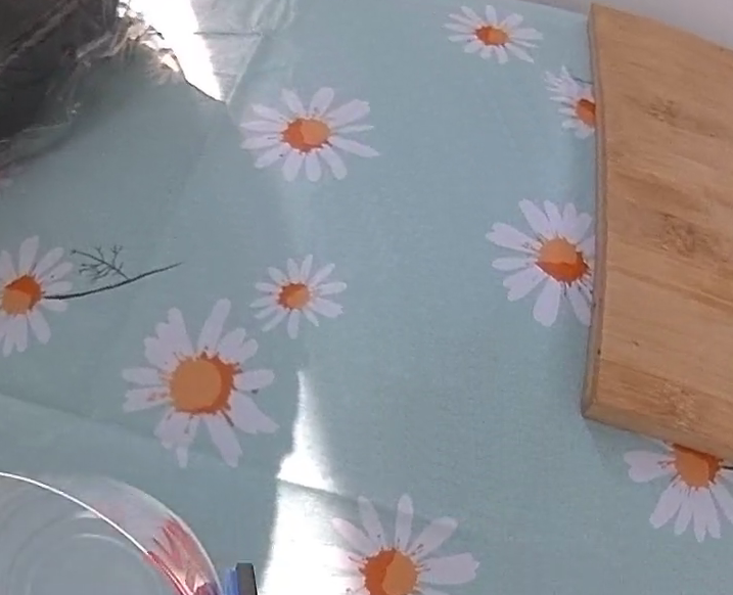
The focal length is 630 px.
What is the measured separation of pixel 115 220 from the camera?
0.28 metres

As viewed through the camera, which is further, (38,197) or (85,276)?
(38,197)

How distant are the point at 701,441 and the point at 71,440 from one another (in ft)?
0.83

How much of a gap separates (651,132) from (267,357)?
0.22 metres

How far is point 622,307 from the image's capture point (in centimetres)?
23.7

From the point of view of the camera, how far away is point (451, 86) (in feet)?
1.04

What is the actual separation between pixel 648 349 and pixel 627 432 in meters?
0.03

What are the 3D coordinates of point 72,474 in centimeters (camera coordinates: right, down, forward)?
(-11.5, 6.9, 22.2)

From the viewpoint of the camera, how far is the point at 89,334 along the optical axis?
0.829 feet

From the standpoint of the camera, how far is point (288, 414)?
234 mm

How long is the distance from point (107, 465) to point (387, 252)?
145mm

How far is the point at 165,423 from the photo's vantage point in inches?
9.14

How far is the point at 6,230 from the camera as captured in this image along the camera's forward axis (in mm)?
285

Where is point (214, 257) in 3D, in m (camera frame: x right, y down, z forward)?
(-0.065, -0.018, 0.270)

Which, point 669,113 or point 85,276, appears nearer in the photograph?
point 85,276

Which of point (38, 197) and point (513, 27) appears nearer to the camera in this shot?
point (38, 197)

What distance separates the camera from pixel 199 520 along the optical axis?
21.3cm

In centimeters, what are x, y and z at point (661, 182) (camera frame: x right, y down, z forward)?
(13.9, -5.8, 26.7)

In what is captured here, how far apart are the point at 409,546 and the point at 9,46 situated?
0.893ft

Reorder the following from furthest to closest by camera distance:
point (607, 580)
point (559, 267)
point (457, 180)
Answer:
point (457, 180), point (559, 267), point (607, 580)

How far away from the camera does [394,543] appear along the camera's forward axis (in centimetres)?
21.0

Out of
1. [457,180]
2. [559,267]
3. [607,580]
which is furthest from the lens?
[457,180]

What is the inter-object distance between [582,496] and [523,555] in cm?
3.2
